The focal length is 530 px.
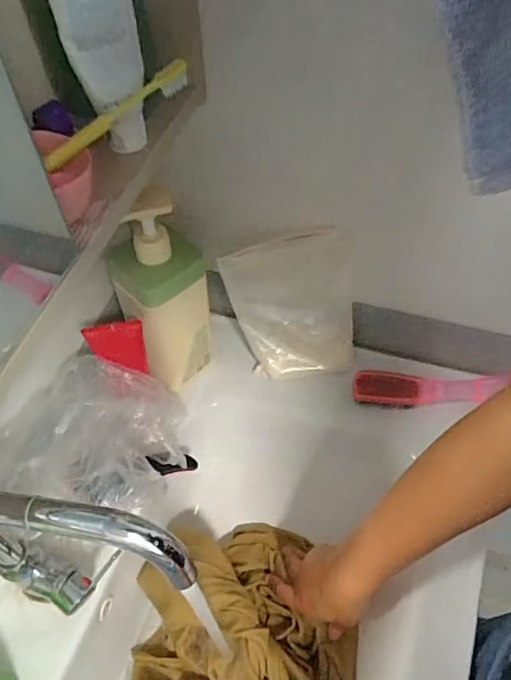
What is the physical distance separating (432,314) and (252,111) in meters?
0.285

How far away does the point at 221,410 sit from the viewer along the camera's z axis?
0.652m

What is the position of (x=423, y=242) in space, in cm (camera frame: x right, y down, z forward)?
(16.3, -8.8, 56.1)

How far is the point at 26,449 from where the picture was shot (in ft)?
1.575

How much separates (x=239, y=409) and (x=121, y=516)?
34.9 cm

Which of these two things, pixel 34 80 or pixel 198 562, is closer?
pixel 34 80

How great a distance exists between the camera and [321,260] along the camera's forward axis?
22.86 inches

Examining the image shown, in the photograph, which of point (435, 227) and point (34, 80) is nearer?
point (34, 80)

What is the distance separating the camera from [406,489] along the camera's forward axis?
0.419m

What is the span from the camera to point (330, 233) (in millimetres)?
568

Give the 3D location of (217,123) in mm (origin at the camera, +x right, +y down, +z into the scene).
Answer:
(-37, -190, 529)

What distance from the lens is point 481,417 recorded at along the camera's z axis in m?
0.374

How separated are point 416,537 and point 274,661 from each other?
21.2 centimetres

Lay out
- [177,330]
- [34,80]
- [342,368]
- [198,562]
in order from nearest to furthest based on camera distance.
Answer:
[34,80] → [198,562] → [177,330] → [342,368]

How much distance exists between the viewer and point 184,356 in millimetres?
623

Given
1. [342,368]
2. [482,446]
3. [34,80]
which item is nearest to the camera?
[482,446]

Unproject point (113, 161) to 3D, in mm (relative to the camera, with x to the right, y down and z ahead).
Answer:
(-109, -129, 425)

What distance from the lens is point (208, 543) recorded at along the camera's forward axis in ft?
1.943

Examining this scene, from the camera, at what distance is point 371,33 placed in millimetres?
450

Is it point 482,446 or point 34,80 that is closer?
point 482,446

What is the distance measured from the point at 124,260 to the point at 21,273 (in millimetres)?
263

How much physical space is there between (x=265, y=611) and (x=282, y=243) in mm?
412

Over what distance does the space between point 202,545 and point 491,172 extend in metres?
0.453
